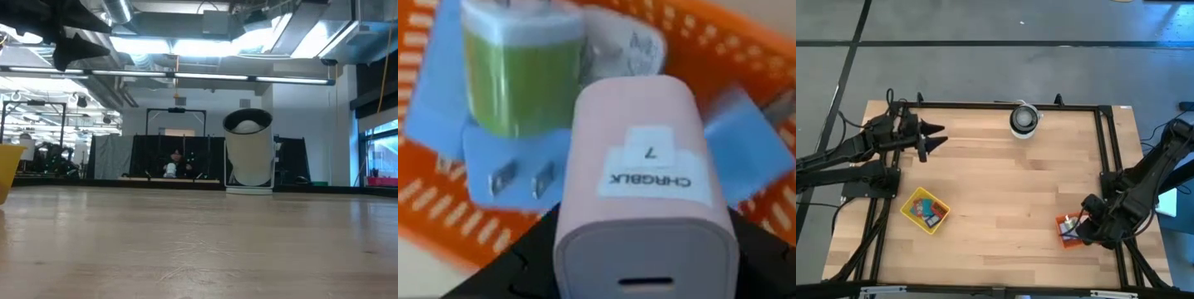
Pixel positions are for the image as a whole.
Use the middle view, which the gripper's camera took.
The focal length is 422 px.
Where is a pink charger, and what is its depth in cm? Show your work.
Pixel: (641, 209)
Opposite edges: (557, 225), (732, 225)
Apparent size = 732 - 557 = 175 px
True size ~ 2.7 cm
Depth = focal length * true size / apparent size = 422 * 2.7 / 175 = 6.5 cm
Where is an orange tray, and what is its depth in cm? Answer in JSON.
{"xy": [402, 137], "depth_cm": 15.4}
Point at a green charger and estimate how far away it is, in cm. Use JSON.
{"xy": [521, 69], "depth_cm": 11.3}
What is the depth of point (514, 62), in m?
0.112
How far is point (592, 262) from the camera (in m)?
0.065
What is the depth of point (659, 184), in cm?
6.8
